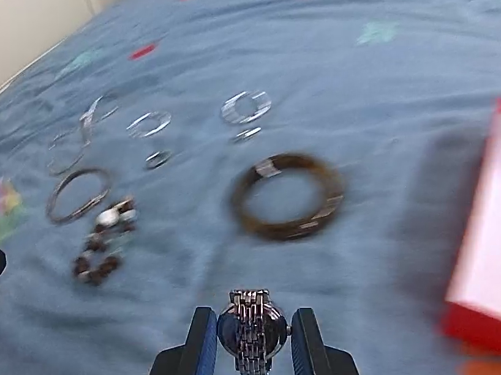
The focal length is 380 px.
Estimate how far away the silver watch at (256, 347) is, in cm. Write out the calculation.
Actual size ≈ 1.9 cm
Edges: (235, 359), (287, 331)
Size in the image = sqrt((287 - 235)^2 + (359 - 331)^2) = 59 px
Distance from the camera = focal length * actual size / size in the image = 380 * 1.9 / 59 = 12.2 cm
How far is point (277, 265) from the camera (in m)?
0.227
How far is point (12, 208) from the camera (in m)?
0.344
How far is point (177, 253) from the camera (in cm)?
25.4
